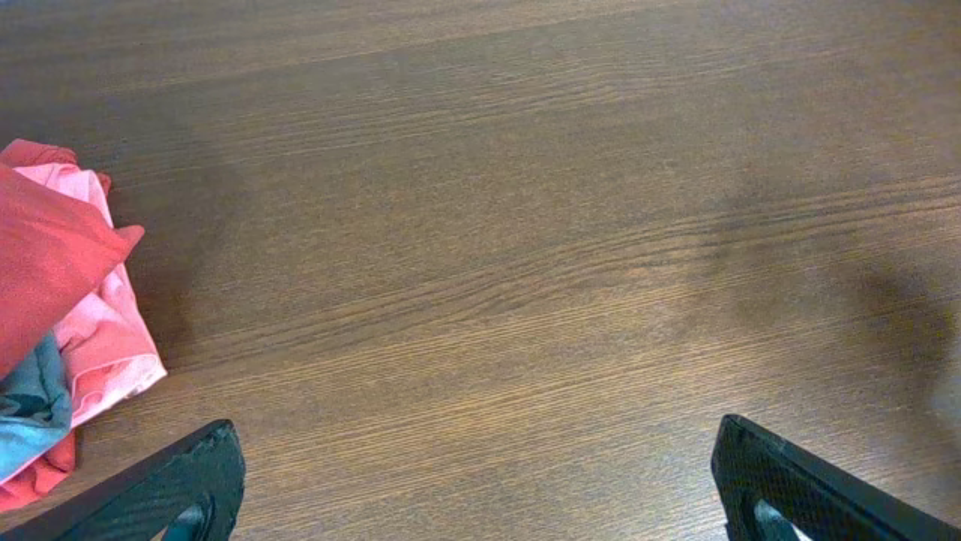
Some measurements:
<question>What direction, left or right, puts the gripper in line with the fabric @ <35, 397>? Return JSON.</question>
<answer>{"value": "left"}</answer>
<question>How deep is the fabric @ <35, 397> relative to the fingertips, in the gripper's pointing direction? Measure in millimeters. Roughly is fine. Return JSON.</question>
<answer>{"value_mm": 134}</answer>
